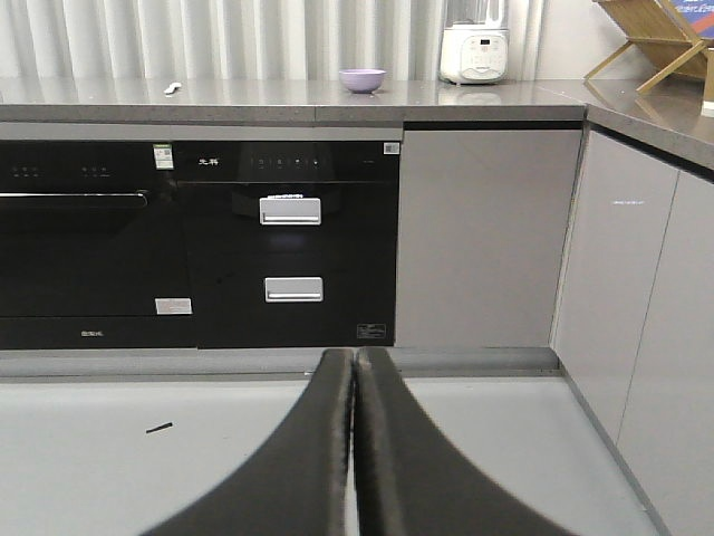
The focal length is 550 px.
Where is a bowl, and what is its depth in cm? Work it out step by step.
Position in the image: (360, 80)
Edges: (340, 81), (382, 81)
Apparent size = 382 − 340 = 42 px
Actual size ≈ 11.6 cm
Depth = focal length × actual size / apparent size = 550 × 11.6 / 42 = 151.9 cm
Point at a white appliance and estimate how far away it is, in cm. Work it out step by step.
Position in the image: (474, 41)
Edges: (442, 41), (508, 41)
Apparent size = 508 − 442 = 66 px
Actual size ≈ 20.8 cm
Depth = focal length × actual size / apparent size = 550 × 20.8 / 66 = 173.3 cm
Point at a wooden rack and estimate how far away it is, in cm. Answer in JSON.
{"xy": [653, 25], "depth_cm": 159.0}
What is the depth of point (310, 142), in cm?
140.9
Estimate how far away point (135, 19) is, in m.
1.917
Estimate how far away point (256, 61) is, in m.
1.930
